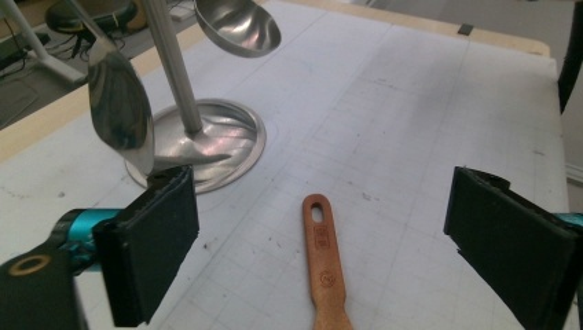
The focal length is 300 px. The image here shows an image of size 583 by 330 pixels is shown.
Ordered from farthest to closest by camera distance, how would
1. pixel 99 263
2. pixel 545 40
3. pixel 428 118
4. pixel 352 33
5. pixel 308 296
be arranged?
pixel 545 40, pixel 352 33, pixel 428 118, pixel 308 296, pixel 99 263

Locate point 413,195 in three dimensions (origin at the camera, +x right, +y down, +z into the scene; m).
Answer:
(0.112, 0.029, 0.275)

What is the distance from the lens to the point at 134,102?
0.695ft

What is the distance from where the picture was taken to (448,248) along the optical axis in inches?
9.45

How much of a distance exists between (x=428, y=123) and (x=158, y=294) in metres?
0.342

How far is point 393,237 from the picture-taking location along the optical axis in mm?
247

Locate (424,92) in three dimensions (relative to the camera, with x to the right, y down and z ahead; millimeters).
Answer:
(172, -93, 385)

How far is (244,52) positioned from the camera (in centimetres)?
21.6

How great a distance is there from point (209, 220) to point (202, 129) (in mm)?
106

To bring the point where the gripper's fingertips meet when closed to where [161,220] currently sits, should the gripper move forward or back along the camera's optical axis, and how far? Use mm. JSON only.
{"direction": "back", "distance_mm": 38}

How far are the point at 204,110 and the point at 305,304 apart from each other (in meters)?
0.240

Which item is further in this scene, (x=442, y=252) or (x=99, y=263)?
(x=442, y=252)

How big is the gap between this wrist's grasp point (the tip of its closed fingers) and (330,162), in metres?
0.191

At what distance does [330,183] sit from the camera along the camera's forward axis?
28.5 centimetres

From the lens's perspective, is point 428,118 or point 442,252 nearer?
point 442,252

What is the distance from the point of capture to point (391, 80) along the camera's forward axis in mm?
403

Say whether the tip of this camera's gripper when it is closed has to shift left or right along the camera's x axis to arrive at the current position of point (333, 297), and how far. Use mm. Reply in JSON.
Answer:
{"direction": "right", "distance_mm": 19}

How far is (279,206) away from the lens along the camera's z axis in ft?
0.876

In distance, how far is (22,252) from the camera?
237 mm

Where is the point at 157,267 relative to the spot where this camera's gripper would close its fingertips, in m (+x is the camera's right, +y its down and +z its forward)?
(-0.042, 0.018, -0.041)

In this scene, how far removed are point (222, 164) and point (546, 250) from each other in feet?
0.869

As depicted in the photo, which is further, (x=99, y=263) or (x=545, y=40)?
(x=545, y=40)

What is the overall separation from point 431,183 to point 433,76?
201 millimetres

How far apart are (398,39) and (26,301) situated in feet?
1.769

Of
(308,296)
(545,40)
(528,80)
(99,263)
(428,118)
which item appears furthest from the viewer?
(545,40)

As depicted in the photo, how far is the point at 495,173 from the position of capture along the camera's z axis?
0.961 ft

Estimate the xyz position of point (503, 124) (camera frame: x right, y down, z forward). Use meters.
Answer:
(0.245, -0.047, 0.343)
